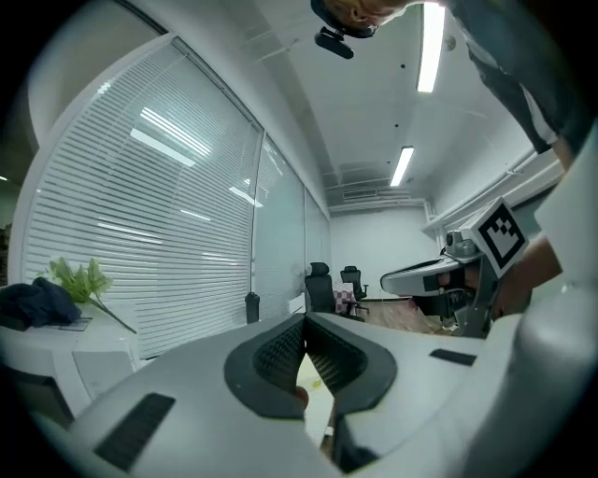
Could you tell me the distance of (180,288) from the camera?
0.481 m

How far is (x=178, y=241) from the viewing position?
0.501 metres

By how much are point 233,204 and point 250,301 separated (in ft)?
1.946

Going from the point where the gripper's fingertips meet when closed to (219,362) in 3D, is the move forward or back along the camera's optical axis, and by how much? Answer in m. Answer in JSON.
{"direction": "back", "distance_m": 0.066}

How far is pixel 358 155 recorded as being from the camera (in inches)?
102.85

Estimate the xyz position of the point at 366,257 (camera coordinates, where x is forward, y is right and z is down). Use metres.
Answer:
(3.683, 1.828, 0.452)

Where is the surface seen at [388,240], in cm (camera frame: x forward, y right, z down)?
(359.0, 245.4, -1.5)

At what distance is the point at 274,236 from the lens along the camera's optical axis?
1.239 meters

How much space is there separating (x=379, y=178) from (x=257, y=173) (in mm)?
3409

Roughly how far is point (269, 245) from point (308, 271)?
973 millimetres

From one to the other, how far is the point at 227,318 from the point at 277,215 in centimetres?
95.2

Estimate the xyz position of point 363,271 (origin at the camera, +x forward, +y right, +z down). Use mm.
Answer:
(3639, 1736, 833)

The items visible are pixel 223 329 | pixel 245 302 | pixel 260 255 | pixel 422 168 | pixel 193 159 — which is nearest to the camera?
pixel 193 159

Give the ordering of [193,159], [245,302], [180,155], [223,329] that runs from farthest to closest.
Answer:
[245,302] → [223,329] → [193,159] → [180,155]

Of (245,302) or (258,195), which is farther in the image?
(258,195)

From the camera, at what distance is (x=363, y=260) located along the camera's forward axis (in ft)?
12.115

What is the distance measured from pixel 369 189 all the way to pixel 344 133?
180.3 centimetres

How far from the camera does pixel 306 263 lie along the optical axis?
197.8 centimetres

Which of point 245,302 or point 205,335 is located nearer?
point 205,335

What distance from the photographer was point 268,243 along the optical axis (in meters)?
1.146

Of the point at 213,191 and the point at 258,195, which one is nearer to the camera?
the point at 213,191

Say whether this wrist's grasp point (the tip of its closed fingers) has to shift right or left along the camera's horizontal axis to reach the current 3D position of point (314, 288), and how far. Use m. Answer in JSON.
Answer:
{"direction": "right", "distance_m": 0.164}

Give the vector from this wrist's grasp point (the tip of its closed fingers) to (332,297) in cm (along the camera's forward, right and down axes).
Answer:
(171.9, 42.3, 72.0)

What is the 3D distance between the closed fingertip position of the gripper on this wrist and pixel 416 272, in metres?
0.133

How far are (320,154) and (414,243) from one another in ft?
11.301

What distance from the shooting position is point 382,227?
369.0 cm

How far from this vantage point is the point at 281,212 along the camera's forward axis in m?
1.401
